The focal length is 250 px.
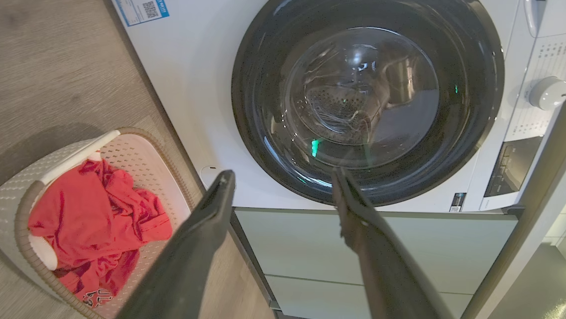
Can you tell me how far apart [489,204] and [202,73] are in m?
0.724

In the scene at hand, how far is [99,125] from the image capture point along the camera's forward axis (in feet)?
1.557

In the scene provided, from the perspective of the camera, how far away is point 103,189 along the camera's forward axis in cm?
42.5

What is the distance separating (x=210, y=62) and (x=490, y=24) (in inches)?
18.76

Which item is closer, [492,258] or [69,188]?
[69,188]

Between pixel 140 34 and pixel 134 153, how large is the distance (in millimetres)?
259

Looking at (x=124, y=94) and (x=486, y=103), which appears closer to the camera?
(x=486, y=103)

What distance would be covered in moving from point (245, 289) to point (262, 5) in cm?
108.6

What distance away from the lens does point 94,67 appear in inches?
18.33

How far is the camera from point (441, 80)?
0.418m

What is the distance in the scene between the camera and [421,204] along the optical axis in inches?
23.71

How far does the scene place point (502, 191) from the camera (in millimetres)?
531

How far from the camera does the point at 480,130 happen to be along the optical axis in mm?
425

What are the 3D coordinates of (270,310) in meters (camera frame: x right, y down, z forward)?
(-0.070, 0.818, 1.359)

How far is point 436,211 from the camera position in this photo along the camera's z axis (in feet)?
1.986

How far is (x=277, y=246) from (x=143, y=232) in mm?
525

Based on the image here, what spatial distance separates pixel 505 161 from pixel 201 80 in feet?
2.177

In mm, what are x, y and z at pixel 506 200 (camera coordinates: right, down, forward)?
(521, 97, 545)

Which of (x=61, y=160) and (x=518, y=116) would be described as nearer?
(x=61, y=160)

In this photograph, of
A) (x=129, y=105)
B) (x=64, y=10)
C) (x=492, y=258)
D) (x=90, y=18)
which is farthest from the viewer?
(x=492, y=258)

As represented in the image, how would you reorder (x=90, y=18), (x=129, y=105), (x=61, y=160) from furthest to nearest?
(x=129, y=105)
(x=90, y=18)
(x=61, y=160)

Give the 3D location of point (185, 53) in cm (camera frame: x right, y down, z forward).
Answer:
(-20.1, -21.9, 49.1)

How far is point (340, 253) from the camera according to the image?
0.831 metres
